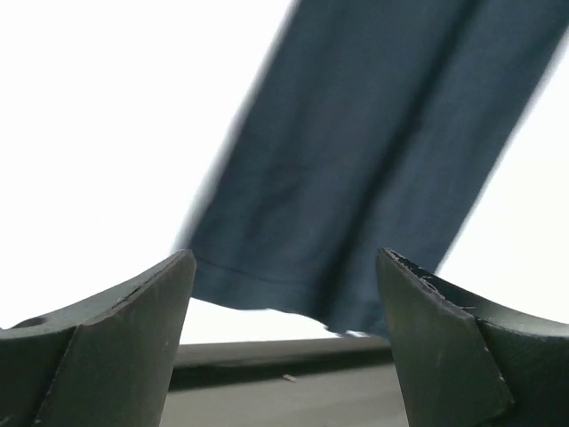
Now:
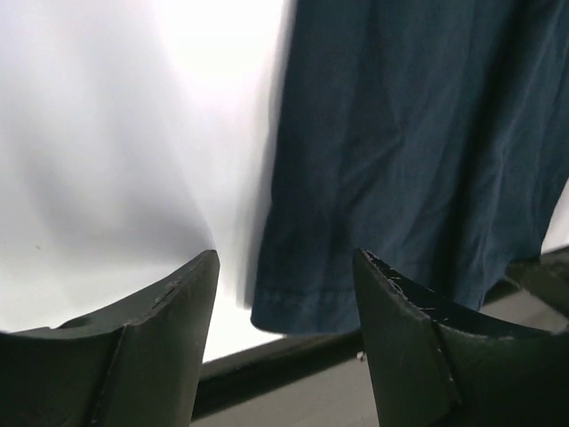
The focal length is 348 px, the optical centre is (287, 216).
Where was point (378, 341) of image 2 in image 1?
on the gripper
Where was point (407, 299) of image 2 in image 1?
on the gripper
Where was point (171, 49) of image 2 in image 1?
[222, 130]
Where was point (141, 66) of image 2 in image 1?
[203, 136]
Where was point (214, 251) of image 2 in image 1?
moved
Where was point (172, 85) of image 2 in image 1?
[217, 150]
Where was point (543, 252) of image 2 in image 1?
hidden
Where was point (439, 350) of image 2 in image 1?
on the gripper
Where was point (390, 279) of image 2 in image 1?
on the gripper
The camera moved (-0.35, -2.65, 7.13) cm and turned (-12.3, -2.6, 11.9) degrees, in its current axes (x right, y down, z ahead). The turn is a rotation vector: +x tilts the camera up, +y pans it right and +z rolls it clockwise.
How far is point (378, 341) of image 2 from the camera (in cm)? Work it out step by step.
Same point in image 1: it moves with the camera, so can't triangulate
Depth by eye: about 11.1 cm
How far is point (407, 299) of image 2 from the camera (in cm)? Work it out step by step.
Same point in image 1: it moves with the camera, so can't triangulate
Depth by eye: about 9.1 cm
